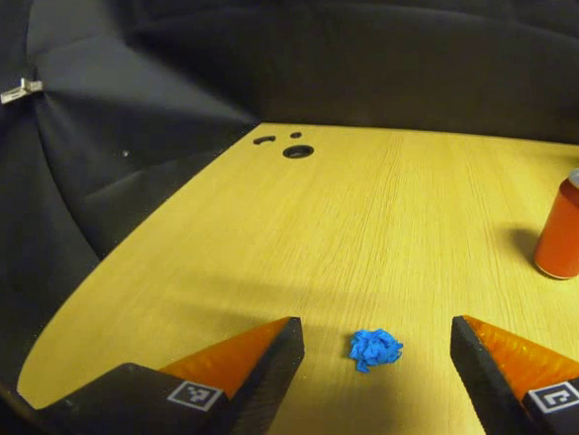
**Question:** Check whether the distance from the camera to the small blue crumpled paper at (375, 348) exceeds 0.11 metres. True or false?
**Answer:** true

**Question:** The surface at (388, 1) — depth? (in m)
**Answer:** 0.352 metres

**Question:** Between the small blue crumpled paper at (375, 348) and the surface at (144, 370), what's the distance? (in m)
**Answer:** 0.158 metres

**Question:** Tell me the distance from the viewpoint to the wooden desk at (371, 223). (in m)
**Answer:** 0.348 metres

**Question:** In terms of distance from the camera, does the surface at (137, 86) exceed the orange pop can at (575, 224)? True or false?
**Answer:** true

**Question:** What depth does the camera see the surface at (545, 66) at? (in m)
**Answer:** 0.325 metres

